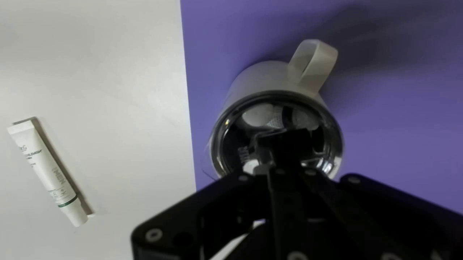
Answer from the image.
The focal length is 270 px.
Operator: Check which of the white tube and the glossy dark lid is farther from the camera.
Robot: The white tube is further away.
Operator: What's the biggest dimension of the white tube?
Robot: That's around 14.0 cm.
